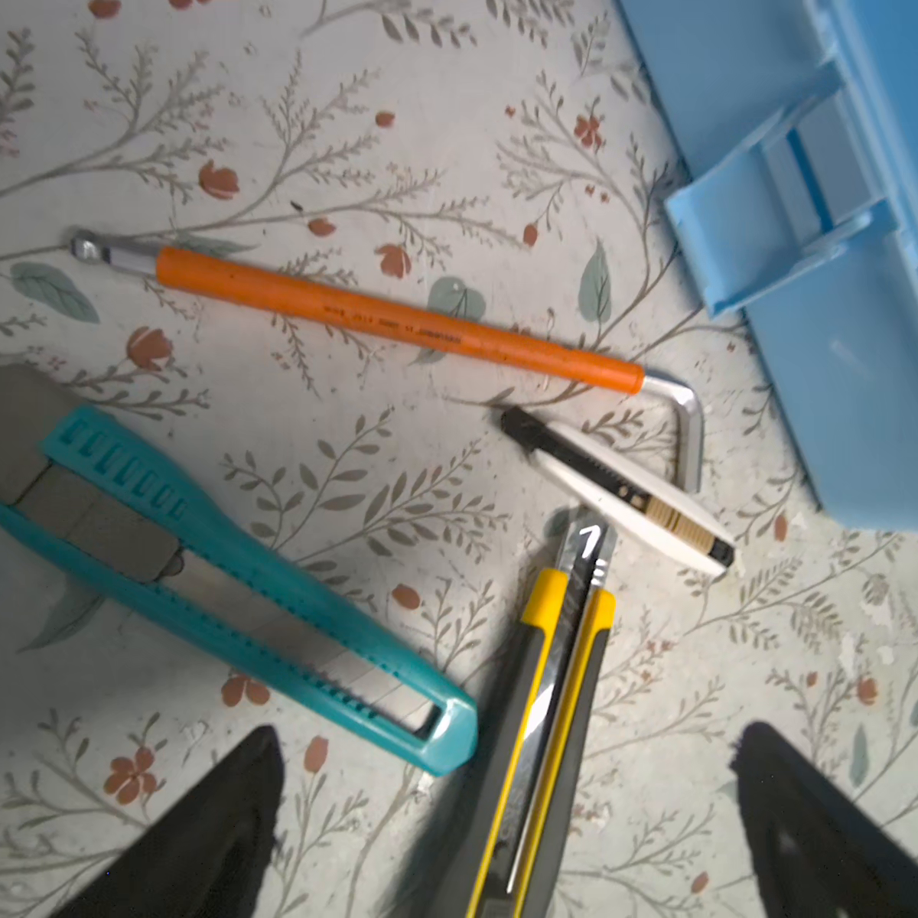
**Question:** From which side should air be blown at the small white knife at (624,492) to move it away from the photo's middle, right or left?
**Answer:** left

**Question:** Rejecting the object shown lower in the frame, which of the yellow-black knife at (561,675) or the small white knife at (624,492) would be chosen?
**Answer:** the small white knife

**Question:** With scissors working down from the picture's top, which of the teal knife at (219,572) or the orange-sleeved hex key at (395,318) do they reach first?
**Answer:** the orange-sleeved hex key

**Question:** If this photo were flipped left-to-right, on which side would the teal knife at (219,572) appear, left or right?
**Answer:** right

**Question:** Which has less clearance from the photo's top edge, the yellow-black knife at (561,675) or the small white knife at (624,492)?
**Answer:** the small white knife

**Question:** Consider two statements: the orange-sleeved hex key at (395,318) is to the right of the small white knife at (624,492), and the orange-sleeved hex key at (395,318) is to the left of the small white knife at (624,492). Which statement fails, the second claim or the first claim?
**Answer:** the first claim

